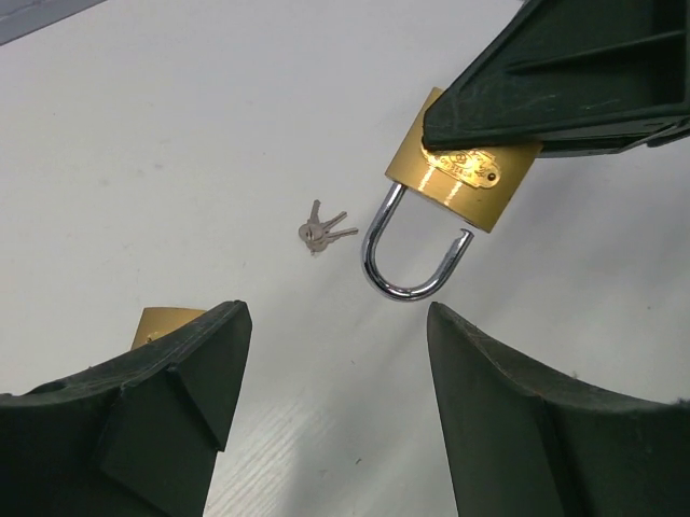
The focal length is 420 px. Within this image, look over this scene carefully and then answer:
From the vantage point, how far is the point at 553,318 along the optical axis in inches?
12.37

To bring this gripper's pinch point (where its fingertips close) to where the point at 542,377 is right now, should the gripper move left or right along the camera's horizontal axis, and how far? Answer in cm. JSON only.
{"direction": "right", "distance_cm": 4.2}

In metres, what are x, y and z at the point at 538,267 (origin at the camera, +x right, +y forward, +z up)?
(0.151, 0.336, -0.004)

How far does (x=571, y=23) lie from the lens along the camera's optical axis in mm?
140

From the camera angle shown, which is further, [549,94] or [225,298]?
[225,298]

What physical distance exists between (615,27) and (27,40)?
1.872 feet

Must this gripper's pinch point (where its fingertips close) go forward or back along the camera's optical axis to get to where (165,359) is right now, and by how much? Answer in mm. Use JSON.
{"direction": "back", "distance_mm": 59}

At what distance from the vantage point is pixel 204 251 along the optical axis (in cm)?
33.3

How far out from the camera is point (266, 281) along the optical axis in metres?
0.322

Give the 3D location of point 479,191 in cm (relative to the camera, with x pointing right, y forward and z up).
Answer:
(4.9, 15.9, 2.7)

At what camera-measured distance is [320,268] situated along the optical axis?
32.9 cm

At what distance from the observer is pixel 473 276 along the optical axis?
12.98 inches

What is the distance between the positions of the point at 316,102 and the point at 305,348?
0.835ft

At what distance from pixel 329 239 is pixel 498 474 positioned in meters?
0.276

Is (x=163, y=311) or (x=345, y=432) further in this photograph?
(x=163, y=311)

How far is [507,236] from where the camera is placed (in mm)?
349

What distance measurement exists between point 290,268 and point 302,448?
0.130 m

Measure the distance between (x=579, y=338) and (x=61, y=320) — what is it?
1.236 feet

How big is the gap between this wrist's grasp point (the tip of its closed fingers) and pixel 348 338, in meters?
0.156

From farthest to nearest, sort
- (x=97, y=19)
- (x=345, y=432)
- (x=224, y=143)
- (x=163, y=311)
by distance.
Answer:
(x=97, y=19) > (x=224, y=143) > (x=163, y=311) > (x=345, y=432)

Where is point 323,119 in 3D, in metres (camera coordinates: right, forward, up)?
(-0.025, 0.412, 0.140)

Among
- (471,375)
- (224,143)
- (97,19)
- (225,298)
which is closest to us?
(471,375)

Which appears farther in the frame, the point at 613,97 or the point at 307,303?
the point at 307,303

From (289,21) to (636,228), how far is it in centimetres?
42.9

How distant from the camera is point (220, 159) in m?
0.381

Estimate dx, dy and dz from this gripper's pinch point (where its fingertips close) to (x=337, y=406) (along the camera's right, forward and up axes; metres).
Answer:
(-0.003, 0.128, -0.079)

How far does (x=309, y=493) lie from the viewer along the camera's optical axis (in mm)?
252
